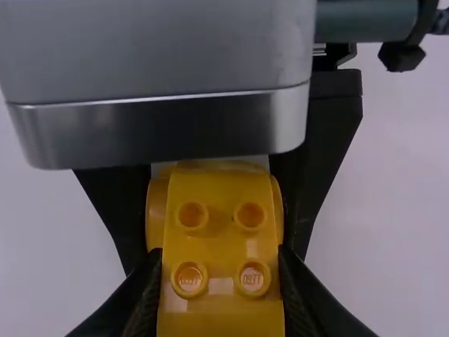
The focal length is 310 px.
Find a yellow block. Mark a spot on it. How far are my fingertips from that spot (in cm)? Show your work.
Where the fingertips would meet: at (222, 264), depth ≈ 9.5 cm
Yellow block: at (220, 238), depth ≈ 9.1 cm
Forward = object depth − fingertip depth = 9.1 − 9.5 = -0.4 cm
Right of the fingertips ≈ -0.1 cm
Down from the fingertips ≈ -0.9 cm
Distance = √(forward² + right² + down²) = √((-0.4)² + (-0.1)² + (-0.9)²) = 1.0 cm
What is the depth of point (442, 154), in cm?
17.9
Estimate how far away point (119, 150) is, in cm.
6.5
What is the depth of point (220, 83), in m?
0.057
